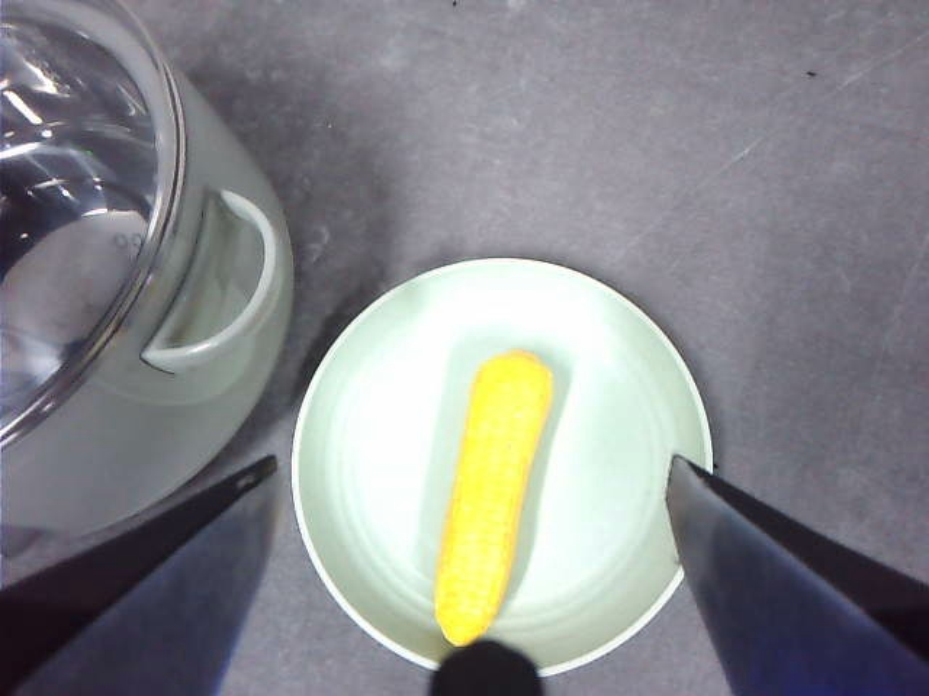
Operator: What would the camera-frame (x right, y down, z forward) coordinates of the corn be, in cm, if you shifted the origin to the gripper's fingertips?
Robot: [1.7, -0.5, 17.5]
